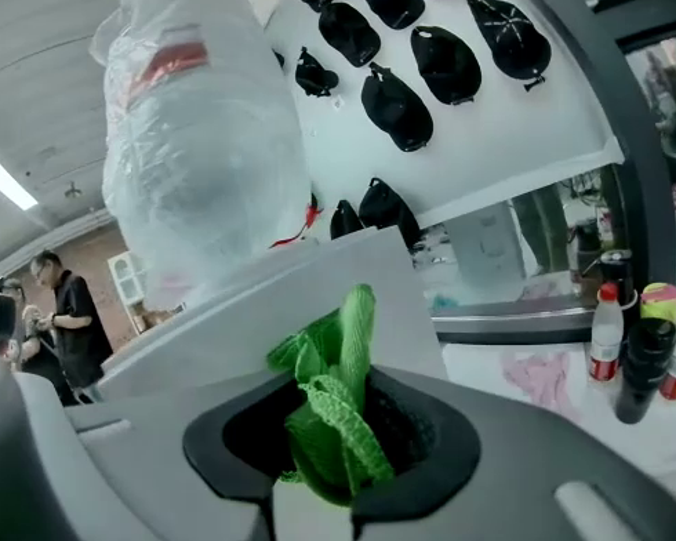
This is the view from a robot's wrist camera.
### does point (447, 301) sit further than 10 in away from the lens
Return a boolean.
true

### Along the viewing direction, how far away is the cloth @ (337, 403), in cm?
The cloth @ (337, 403) sits about 7.5 cm away.

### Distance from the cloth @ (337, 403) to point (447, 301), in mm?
Around 831 mm.

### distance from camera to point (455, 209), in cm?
Point (455, 209) sits about 52.5 cm away.

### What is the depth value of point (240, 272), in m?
I'd say 0.177 m.

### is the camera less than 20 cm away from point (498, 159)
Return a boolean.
false

